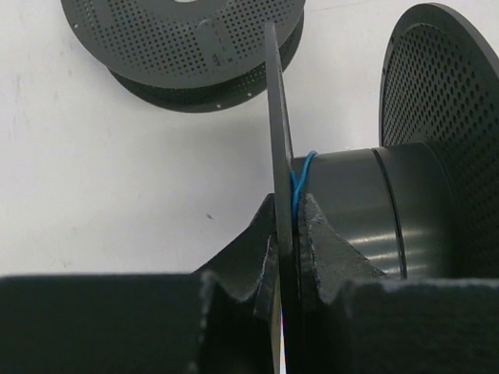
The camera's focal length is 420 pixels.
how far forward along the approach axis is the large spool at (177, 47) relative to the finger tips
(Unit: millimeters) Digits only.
182
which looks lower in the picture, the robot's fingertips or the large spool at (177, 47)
the robot's fingertips
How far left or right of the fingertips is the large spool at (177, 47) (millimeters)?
93 to the left
